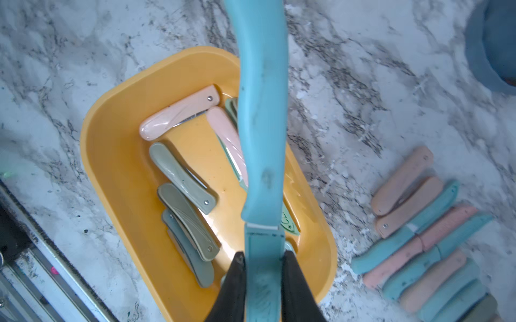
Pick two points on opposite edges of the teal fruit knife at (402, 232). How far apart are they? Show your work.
Real size ≈ 16.9 cm
Opposite edges: (353, 271), (458, 190)
Apparent size = √((458 − 353)² + (271 − 190)²) = 133 px
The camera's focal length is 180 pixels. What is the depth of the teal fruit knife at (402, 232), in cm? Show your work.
Depth = focal length × real size ÷ apparent size = 180 × 16.9 ÷ 133 = 22.9 cm
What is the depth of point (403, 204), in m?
0.228
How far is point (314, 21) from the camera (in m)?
0.226
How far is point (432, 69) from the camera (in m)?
0.236
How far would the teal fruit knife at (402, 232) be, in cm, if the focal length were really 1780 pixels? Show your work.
Depth = focal length × real size ÷ apparent size = 1780 × 16.9 ÷ 133 = 226.2 cm
